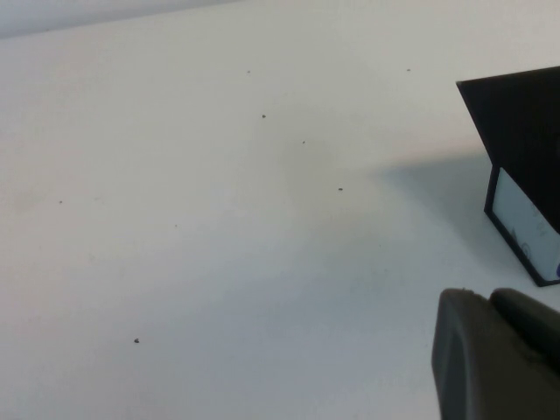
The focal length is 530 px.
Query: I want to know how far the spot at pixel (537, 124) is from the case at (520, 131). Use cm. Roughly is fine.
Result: I get 1 centimeter.
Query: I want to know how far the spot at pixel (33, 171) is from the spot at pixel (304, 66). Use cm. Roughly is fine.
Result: I get 29 centimeters.
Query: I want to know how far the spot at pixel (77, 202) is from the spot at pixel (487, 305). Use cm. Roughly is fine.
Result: I get 40 centimeters.
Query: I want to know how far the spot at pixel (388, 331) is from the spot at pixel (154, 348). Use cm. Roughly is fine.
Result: I get 14 centimeters.
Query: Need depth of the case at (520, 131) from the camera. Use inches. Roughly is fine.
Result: The camera is 12 inches from the case at (520, 131).
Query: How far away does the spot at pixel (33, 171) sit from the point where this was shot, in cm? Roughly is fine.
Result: 49 centimeters.
